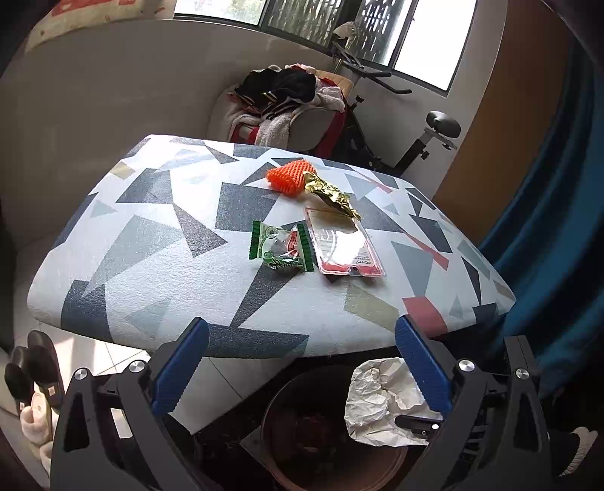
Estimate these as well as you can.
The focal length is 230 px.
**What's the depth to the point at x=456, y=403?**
1.8 in.

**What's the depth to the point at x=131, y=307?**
7.6 in.

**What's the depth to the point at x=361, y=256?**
13.4 in.

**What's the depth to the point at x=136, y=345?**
7.0 in.

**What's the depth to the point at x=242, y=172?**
18.6 in.

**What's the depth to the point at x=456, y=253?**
18.5 in.

